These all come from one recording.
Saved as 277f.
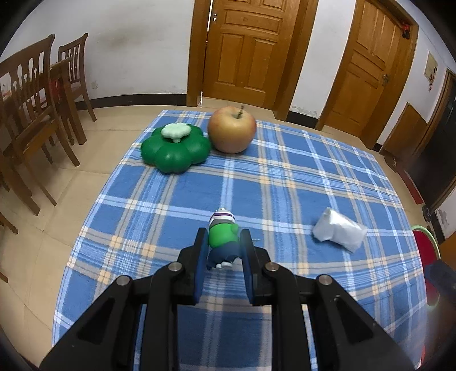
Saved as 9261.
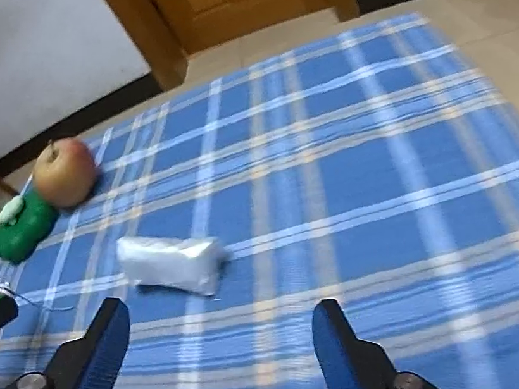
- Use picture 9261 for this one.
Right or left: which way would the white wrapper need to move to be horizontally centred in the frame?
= right
